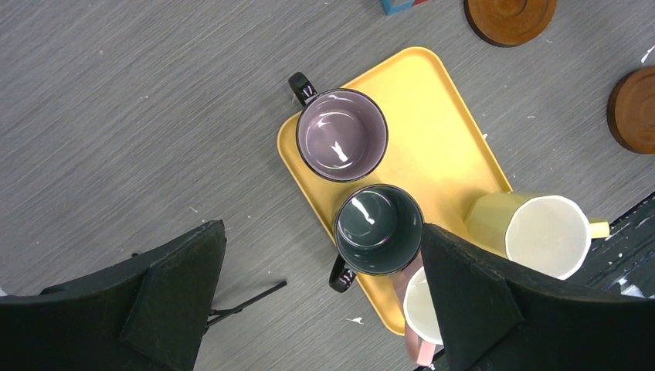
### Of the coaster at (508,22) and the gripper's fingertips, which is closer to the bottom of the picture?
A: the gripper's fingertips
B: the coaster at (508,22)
A: the gripper's fingertips

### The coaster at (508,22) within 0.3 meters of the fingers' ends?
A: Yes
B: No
B: No

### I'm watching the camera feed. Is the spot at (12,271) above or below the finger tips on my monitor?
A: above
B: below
B: below

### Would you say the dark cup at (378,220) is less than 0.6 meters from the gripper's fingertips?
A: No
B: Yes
B: Yes

